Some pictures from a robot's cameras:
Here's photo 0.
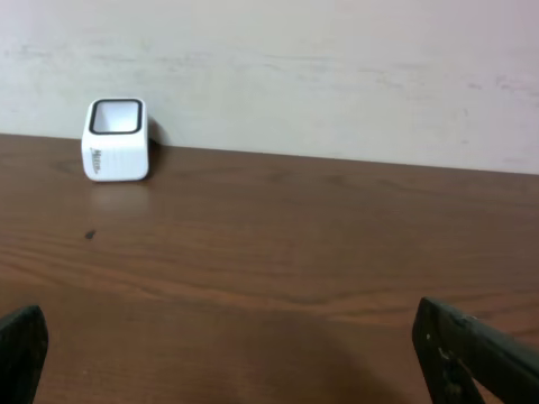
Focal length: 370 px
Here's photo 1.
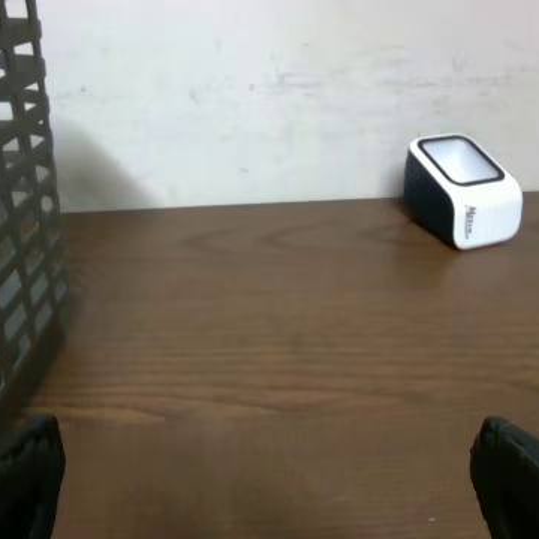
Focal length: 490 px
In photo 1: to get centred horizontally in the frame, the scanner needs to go left.
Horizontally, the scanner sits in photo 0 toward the left.
